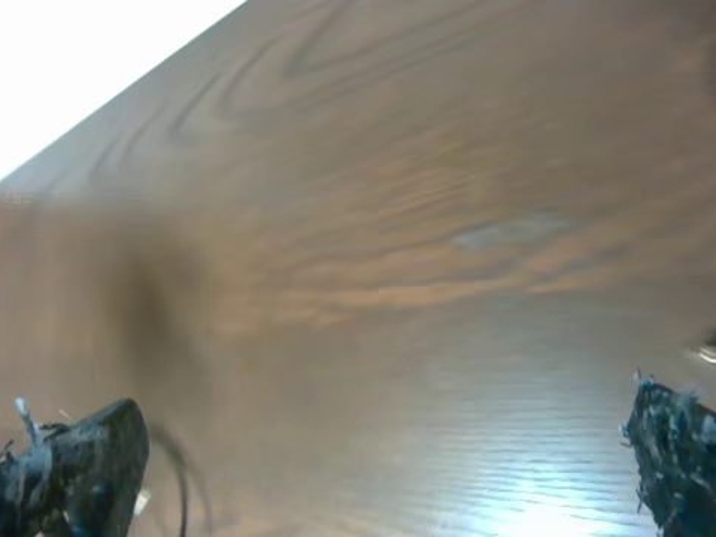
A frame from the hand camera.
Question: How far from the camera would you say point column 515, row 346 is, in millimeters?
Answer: Roughly 330 mm

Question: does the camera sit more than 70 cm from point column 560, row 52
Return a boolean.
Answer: False

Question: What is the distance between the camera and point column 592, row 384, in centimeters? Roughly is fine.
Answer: Roughly 30 cm

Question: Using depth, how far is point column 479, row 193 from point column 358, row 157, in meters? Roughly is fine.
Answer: Roughly 0.12 m

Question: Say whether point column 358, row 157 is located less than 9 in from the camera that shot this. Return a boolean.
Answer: False

